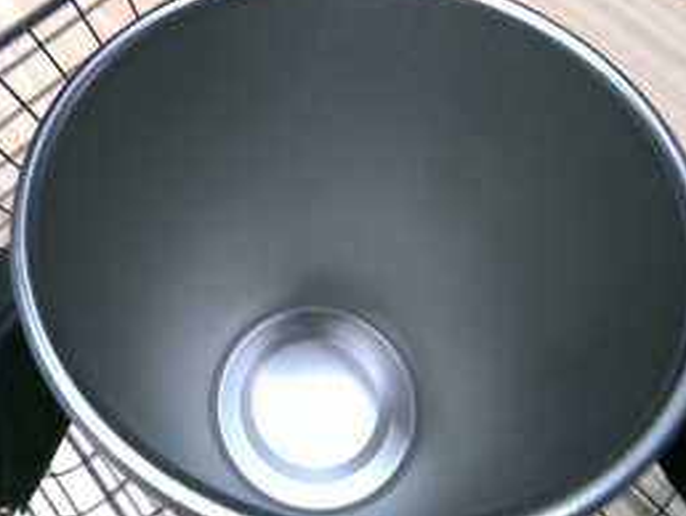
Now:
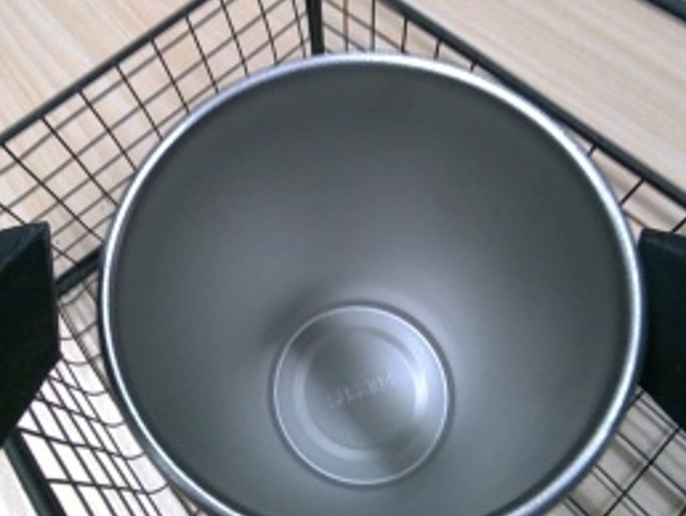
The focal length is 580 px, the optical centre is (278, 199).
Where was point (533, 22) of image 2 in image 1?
out of view
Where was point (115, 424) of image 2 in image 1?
hidden
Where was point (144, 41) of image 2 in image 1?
out of view
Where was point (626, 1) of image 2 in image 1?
out of view
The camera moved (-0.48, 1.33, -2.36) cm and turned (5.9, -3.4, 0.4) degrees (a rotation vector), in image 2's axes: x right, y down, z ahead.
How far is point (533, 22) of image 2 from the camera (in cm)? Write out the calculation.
Match in image 1: out of view, so can't triangulate
Depth ~ 25.5 cm
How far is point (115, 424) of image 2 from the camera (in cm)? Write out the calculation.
Match in image 1: hidden, so can't triangulate
Depth ~ 19.5 cm
